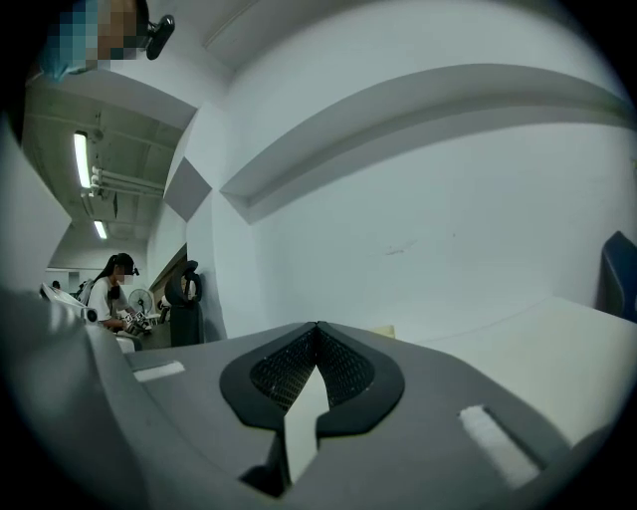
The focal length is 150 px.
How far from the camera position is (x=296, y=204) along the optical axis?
1.919 ft

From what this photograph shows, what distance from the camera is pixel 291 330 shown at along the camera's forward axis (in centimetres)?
9.5

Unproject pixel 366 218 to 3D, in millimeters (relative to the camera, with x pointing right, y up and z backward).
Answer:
(147, 98, -454)

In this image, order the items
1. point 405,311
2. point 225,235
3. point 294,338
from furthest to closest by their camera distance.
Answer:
point 225,235, point 405,311, point 294,338

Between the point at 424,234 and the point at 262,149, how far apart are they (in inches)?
23.46

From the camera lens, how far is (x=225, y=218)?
0.61m

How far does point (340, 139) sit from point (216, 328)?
0.89m

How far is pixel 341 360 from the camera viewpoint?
7.8 cm

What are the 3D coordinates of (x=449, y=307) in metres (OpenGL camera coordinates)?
(0.362, -0.160, -0.328)

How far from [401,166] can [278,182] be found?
0.51 meters

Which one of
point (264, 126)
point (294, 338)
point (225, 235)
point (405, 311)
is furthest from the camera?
point (225, 235)

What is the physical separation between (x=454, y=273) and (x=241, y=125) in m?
1.04

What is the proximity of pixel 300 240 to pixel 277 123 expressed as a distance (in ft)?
1.46

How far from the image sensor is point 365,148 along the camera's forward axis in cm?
46.0

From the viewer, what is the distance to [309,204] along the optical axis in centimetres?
55.6

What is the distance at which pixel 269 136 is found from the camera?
1.456 ft

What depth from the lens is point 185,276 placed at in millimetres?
466

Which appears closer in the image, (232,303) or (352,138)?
(352,138)

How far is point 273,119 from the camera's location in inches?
17.51

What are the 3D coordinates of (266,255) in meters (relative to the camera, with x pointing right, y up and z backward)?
(-0.239, -0.025, -0.646)

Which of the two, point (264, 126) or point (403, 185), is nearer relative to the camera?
point (403, 185)

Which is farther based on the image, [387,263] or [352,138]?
[352,138]

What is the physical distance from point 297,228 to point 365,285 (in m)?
0.33
